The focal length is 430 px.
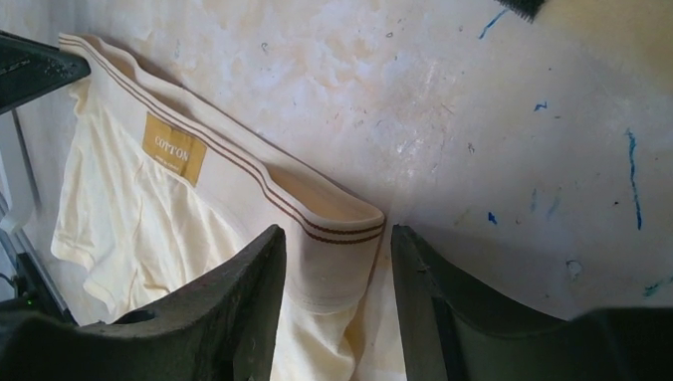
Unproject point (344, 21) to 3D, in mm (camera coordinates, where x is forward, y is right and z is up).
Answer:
(156, 3, 63)

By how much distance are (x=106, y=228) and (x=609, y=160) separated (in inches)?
13.57

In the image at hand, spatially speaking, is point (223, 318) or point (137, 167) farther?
point (137, 167)

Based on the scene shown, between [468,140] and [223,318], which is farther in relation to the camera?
[468,140]

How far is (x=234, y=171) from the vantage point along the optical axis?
0.207m

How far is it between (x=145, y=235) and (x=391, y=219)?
20.1 cm

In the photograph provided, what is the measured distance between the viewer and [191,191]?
23.9cm

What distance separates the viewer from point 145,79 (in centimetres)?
25.6

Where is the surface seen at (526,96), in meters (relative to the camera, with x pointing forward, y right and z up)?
(0.116, 0.053, 0.026)

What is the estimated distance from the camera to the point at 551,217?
11.7 centimetres

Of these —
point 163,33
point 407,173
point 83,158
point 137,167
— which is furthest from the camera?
point 83,158

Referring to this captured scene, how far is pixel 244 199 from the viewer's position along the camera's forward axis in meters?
0.203

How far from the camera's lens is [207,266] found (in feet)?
0.797

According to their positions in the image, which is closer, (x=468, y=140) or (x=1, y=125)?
(x=468, y=140)

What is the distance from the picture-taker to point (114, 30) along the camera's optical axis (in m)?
0.294

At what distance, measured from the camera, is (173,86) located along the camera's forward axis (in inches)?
9.55

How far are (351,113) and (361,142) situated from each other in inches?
0.46

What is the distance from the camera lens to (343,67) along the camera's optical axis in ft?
0.524

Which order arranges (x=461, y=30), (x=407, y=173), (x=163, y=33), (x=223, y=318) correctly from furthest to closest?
(x=163, y=33) > (x=407, y=173) > (x=461, y=30) > (x=223, y=318)

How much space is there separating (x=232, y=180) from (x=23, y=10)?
0.394m

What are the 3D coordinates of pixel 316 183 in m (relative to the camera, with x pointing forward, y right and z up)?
(0.176, -0.008, 0.003)

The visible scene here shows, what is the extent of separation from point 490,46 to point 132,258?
11.05 inches

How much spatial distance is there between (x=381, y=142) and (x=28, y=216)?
491mm
